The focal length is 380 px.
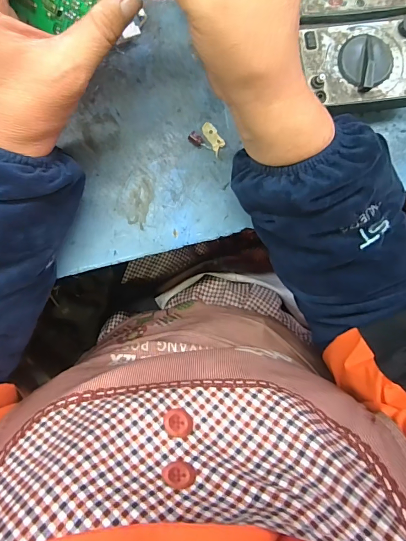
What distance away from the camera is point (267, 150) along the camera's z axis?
0.257 m

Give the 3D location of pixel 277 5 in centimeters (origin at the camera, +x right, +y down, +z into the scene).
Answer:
(4.1, -14.8, 19.4)

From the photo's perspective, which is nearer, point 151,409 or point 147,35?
point 151,409

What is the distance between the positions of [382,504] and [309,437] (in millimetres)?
40

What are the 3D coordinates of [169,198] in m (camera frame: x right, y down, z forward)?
(-0.033, -0.071, 0.351)

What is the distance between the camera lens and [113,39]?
0.700 feet

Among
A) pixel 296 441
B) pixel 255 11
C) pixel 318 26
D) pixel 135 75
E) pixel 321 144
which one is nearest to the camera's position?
pixel 255 11

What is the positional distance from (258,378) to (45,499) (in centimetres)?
13.8

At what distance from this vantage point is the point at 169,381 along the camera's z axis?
0.264 meters

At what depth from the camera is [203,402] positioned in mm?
249

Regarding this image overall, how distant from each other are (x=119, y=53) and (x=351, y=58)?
8.37 inches

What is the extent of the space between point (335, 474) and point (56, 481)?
0.138 meters

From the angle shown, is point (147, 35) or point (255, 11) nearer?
point (255, 11)

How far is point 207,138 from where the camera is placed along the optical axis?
0.346m

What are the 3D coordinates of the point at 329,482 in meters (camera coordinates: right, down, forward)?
(0.060, 0.101, 0.212)

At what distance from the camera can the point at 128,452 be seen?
221 millimetres

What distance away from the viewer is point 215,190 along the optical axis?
1.160 ft

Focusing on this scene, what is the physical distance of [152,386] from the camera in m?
0.260

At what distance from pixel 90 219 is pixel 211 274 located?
0.677 ft

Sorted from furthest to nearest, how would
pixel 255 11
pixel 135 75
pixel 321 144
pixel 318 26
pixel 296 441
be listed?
pixel 135 75
pixel 318 26
pixel 321 144
pixel 296 441
pixel 255 11

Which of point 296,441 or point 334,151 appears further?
point 334,151

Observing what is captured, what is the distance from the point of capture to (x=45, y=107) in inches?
8.42

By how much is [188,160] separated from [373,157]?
162 millimetres
